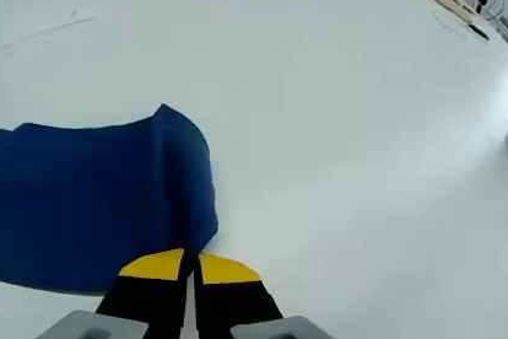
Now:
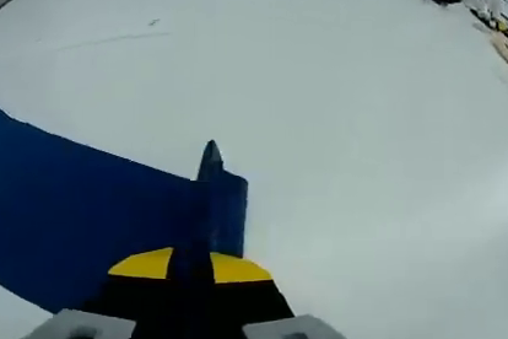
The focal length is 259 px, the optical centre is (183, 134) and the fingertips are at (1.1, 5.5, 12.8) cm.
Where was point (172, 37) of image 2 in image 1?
[106, 21]
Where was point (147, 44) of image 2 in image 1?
[83, 31]
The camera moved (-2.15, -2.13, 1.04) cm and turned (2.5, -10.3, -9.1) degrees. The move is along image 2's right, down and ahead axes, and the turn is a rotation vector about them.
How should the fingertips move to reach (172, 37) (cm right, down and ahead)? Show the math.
Match in image 1: (106, 21)
Lens distortion: too large to triangulate
Estimated depth: about 30.3 cm
Right of the camera: about -1.4 cm
Down from the camera: about -11.9 cm
From the fingertips = (right, down, depth) - fingertips = (-1.4, -11.9, 30.3) - (1.1, 5.5, 12.8) = (-2.5, -17.4, 17.5) cm
If I closed now, would that point be between the fingertips? no
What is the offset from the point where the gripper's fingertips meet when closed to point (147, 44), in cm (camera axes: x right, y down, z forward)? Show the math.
Match in image 1: (83, 31)
Lens distortion: too large to triangulate
Estimated depth: about 29.8 cm
Right of the camera: about -4.4 cm
Down from the camera: about -10.8 cm
From the fingertips = (right, down, depth) - fingertips = (-4.4, -10.8, 29.8) - (1.1, 5.5, 12.8) = (-5.5, -16.3, 17.0) cm
If I closed now, would that point be between the fingertips? no
